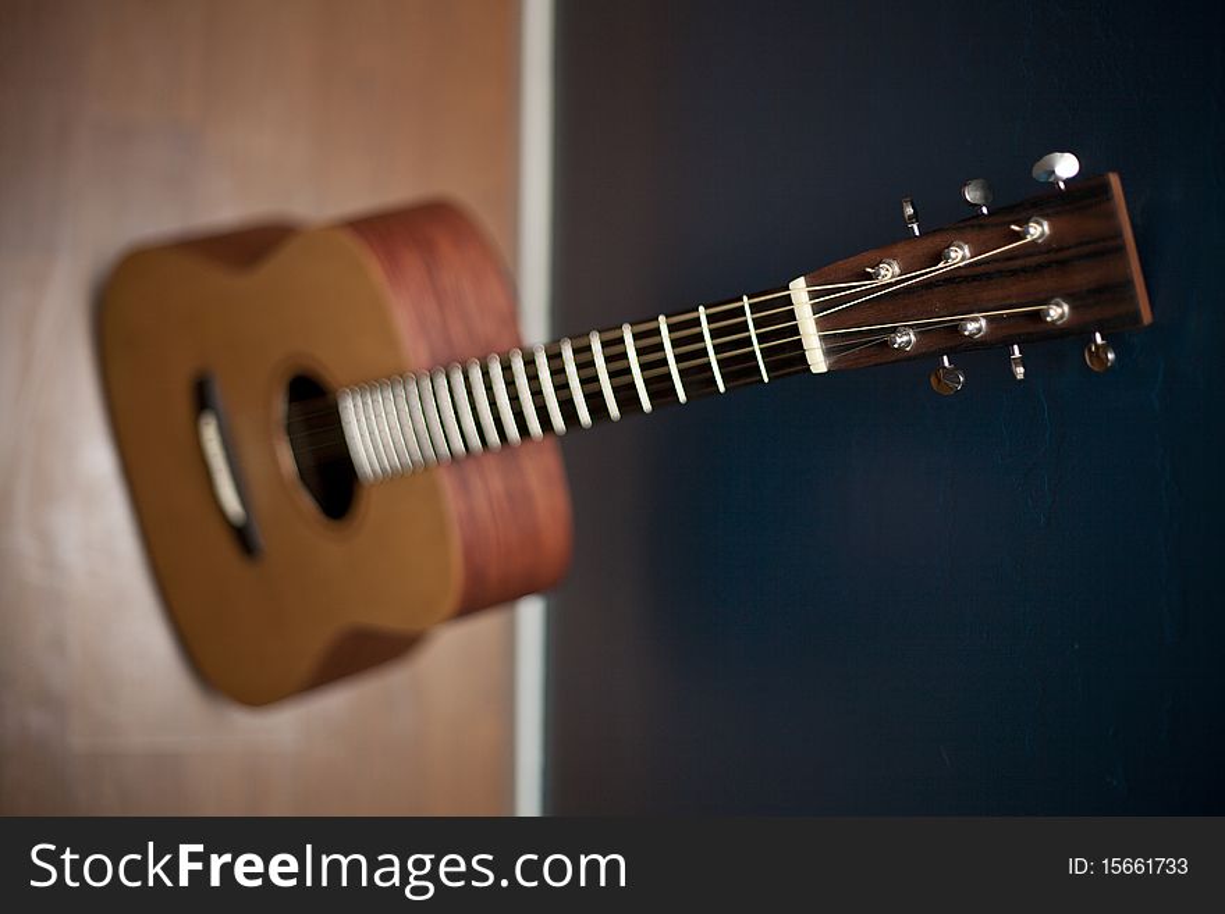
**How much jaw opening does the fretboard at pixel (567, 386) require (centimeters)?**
I'd say 5.5 centimeters.

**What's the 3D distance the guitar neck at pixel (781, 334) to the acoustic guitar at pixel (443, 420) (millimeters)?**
Around 261 millimeters, point to point.

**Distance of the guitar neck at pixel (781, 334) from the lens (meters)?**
I'd say 1.117 meters.

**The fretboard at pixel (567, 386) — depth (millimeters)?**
I'd estimate 1218 millimeters.

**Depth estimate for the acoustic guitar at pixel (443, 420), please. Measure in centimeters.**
Estimated at 127.7 centimeters.

